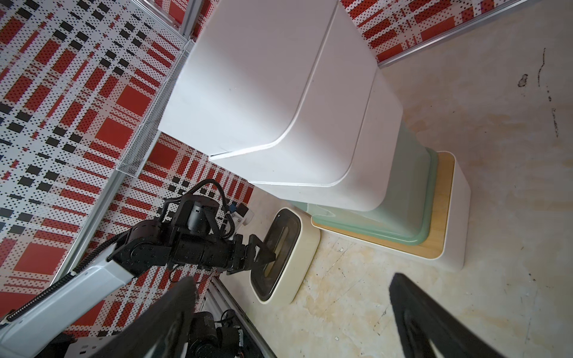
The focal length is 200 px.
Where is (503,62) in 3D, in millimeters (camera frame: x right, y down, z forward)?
(361, -178, 336)

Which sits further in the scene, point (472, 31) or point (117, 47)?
point (117, 47)

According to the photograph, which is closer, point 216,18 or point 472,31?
point 216,18

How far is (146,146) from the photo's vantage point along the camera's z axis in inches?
25.21

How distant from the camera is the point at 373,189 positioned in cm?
17.5

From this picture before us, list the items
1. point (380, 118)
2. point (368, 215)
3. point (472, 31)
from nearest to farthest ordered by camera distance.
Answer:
point (380, 118), point (368, 215), point (472, 31)

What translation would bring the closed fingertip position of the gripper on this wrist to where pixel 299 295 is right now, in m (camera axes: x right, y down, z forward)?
(0.023, 0.201, 0.356)

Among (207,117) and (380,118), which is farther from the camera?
(380,118)

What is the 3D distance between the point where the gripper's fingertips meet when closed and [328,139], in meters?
0.090

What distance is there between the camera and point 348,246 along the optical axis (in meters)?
0.410

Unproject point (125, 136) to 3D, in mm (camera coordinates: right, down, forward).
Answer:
(-521, -117, 640)

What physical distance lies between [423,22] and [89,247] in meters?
1.067

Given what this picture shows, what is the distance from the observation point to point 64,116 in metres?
0.559

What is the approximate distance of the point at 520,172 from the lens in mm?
266

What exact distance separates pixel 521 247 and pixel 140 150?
2.813ft

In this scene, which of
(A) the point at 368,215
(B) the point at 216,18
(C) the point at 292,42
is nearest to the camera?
(B) the point at 216,18

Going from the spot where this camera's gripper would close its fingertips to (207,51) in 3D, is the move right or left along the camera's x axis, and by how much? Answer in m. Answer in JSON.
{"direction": "left", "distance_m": 0.038}

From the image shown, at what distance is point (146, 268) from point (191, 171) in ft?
1.510

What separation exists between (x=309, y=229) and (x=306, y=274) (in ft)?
0.328

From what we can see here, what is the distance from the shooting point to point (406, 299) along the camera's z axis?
0.285ft

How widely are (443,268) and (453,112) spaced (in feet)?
0.860

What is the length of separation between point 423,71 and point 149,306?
3.366 ft

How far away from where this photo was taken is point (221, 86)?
10.4 cm

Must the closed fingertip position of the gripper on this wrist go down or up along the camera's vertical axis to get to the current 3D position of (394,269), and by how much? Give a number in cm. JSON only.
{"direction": "down", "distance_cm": 9.3}

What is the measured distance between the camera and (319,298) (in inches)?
16.20

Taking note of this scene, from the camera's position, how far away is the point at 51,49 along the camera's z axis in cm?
54.3

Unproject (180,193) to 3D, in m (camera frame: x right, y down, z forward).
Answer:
(-0.397, 0.060, 0.733)
